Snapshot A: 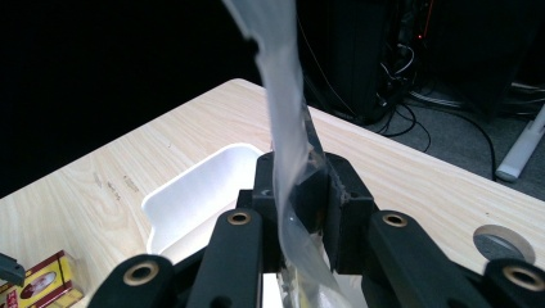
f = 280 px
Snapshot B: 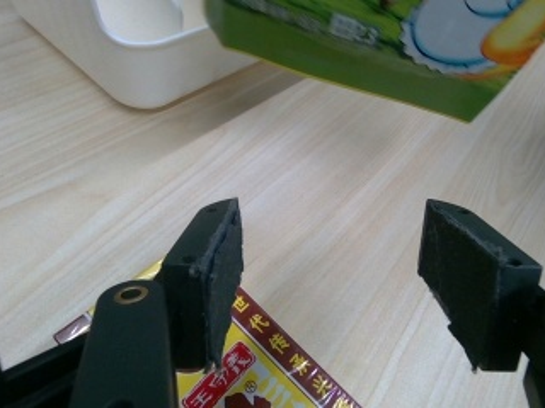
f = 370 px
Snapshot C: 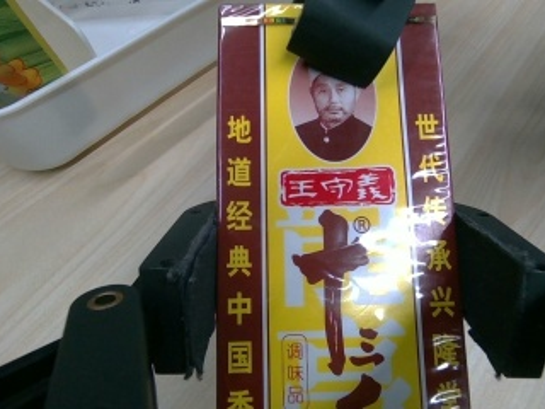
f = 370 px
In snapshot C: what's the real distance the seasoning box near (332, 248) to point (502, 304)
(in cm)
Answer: 3.4
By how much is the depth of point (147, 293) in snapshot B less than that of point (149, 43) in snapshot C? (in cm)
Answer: 11.3
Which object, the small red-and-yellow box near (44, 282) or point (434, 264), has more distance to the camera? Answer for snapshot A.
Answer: small red-and-yellow box near (44, 282)
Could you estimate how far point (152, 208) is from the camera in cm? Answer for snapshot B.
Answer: 19.2
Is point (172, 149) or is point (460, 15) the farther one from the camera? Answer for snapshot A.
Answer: point (460, 15)
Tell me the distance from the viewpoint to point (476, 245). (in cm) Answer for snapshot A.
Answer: 28.5
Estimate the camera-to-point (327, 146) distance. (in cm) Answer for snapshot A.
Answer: 42.3
